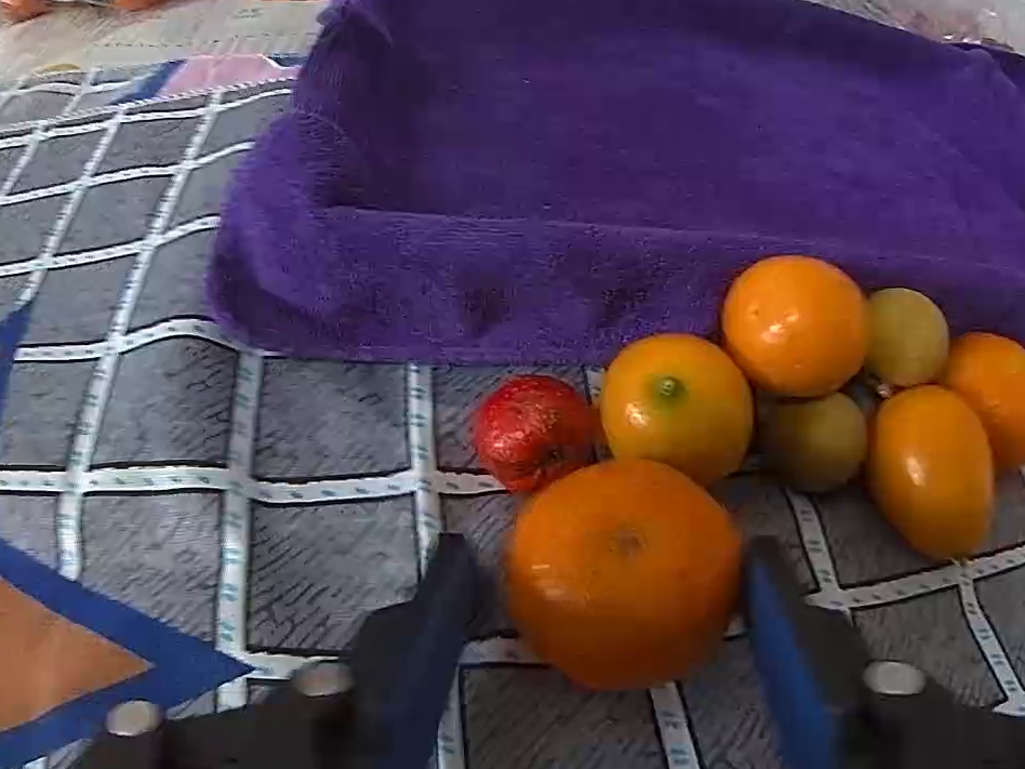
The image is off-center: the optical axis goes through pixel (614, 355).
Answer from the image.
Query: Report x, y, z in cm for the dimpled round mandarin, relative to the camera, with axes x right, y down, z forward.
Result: (0.3, 2.9, 10.0)
